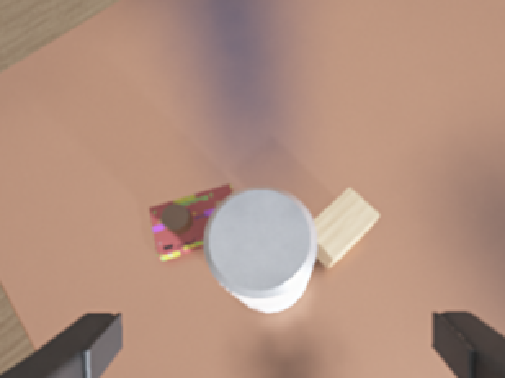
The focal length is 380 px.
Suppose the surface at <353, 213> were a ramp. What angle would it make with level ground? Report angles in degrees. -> 0
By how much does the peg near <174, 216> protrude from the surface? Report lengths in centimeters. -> 1.6
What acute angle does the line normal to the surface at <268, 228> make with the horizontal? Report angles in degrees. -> 90
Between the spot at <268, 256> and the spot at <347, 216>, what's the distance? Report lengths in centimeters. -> 10.5
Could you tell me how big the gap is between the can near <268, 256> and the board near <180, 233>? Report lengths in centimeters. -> 0.5
